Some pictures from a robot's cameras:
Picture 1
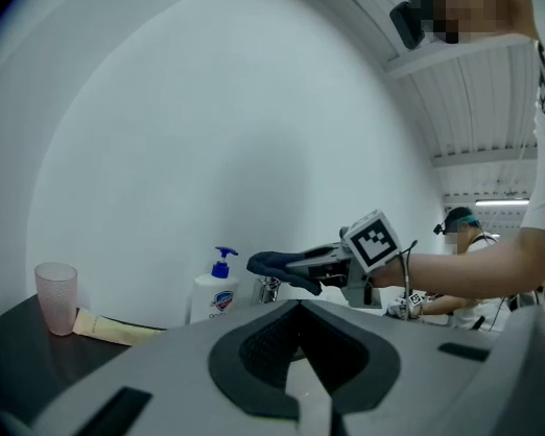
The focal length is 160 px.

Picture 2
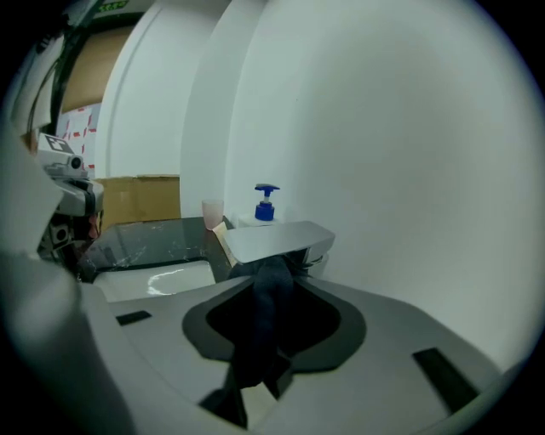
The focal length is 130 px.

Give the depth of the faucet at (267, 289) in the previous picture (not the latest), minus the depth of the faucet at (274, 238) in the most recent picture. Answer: 19.0 centimetres
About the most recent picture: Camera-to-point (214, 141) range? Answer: 48.9 centimetres
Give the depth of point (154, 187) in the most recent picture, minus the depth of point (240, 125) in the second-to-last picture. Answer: 25.8 centimetres
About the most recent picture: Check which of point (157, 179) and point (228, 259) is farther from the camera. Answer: point (157, 179)
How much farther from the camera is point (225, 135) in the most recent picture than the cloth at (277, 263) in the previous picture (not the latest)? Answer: 22.1 centimetres
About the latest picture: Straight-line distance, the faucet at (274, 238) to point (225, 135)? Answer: 58.8 centimetres
